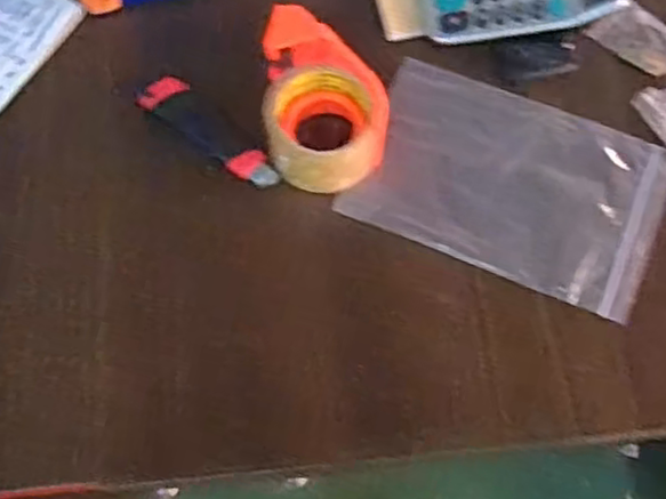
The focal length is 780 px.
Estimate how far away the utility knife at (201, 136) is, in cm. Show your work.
Edge pixels: (147, 85), (278, 182)
Actual size parallel to the image plane ≈ 14.4 cm
Apparent size = sqrt((278 - 147)^2 + (182 - 85)^2) = 163 px
Distance from the camera = focal length * actual size / apparent size = 780 * 14.4 / 163 = 68.9 cm
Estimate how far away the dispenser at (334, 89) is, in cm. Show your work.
Edge pixels: (308, 10), (308, 193)
Actual size parallel to the image plane ≈ 15.8 cm
Apparent size = 193 - 10 = 183 px
Distance from the camera = focal length * actual size / apparent size = 780 * 15.8 / 183 = 67.3 cm
